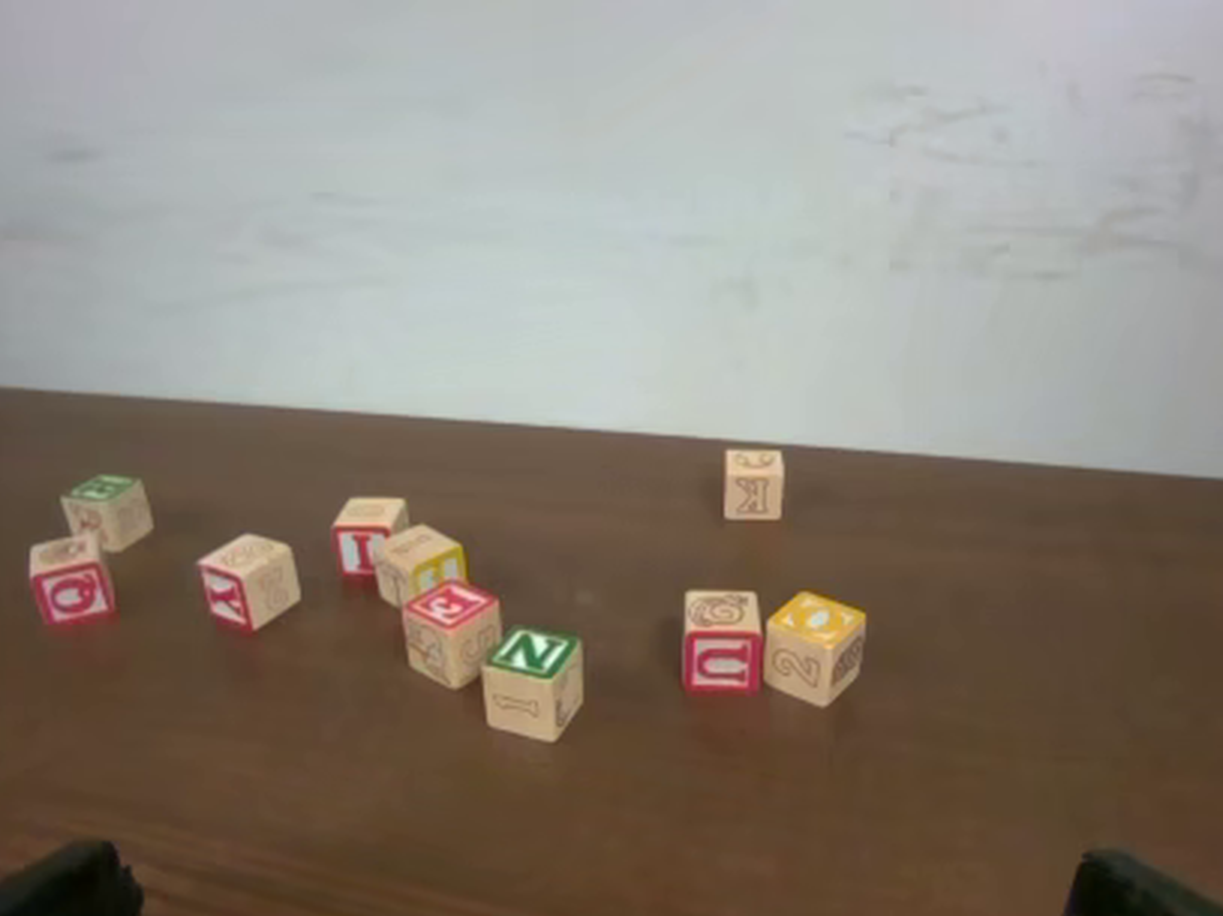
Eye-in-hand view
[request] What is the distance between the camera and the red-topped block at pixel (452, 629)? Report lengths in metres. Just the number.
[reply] 0.396
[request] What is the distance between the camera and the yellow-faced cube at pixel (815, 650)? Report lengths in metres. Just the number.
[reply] 0.384
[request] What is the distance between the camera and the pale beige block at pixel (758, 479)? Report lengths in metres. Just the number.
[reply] 0.522
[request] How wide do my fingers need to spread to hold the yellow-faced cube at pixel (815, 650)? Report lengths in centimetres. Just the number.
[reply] 4.2
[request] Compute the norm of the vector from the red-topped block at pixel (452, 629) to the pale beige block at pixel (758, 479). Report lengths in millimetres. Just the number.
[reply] 204
